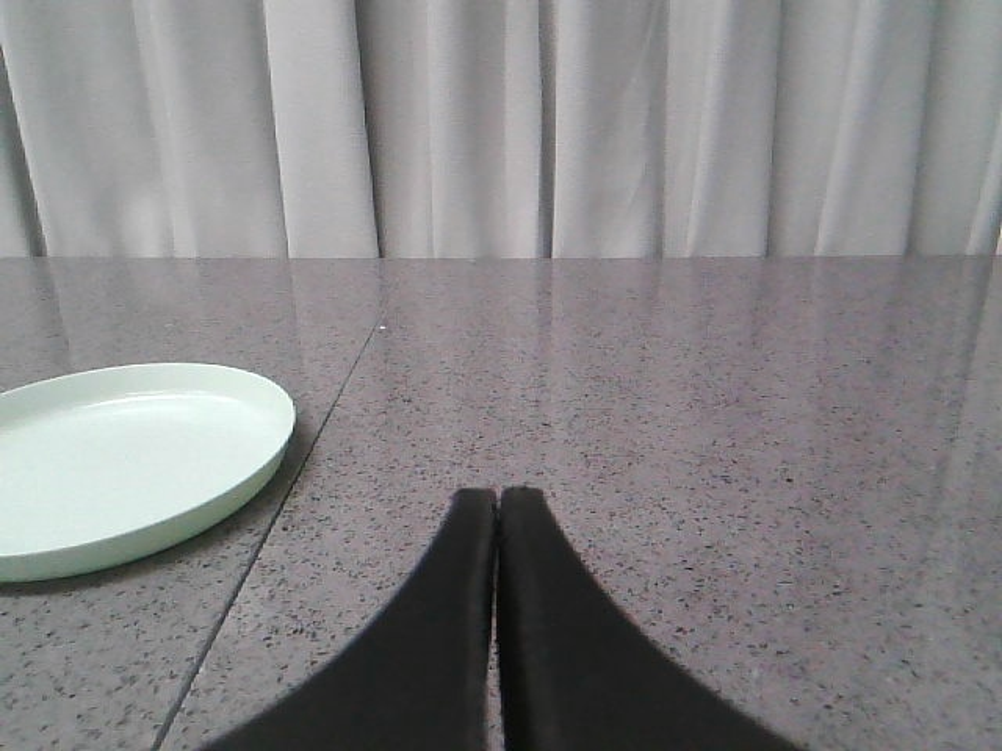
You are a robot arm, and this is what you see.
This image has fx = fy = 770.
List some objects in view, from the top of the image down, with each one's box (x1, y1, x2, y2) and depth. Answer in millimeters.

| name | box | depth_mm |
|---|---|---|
| white curtain | [0, 0, 1002, 257] | 747 |
| light green plate | [0, 363, 294, 582] | 377 |

